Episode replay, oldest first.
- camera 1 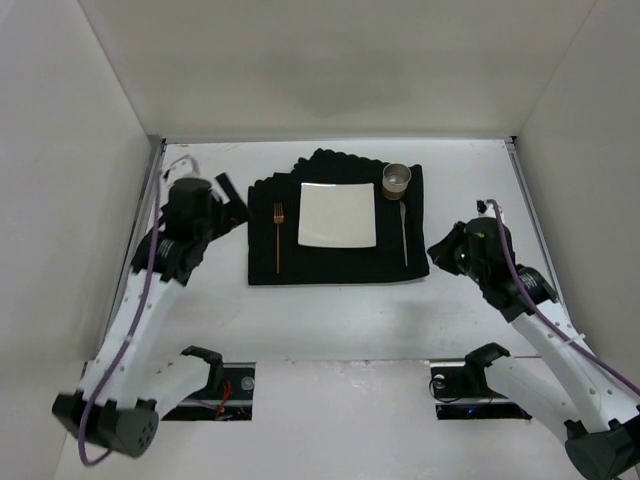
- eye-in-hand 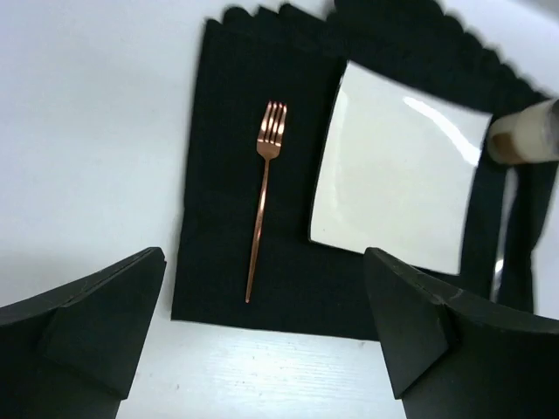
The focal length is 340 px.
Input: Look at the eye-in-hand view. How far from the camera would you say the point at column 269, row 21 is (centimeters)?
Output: 39.0
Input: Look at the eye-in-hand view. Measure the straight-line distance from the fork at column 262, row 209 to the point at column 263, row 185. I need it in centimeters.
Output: 2.7
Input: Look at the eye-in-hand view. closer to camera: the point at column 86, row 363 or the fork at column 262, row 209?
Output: point at column 86, row 363
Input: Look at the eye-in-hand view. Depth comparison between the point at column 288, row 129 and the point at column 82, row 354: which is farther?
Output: point at column 288, row 129
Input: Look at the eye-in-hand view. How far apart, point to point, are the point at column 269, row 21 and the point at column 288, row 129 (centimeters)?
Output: 12.7
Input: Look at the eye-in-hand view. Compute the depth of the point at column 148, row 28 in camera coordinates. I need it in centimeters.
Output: 36.4
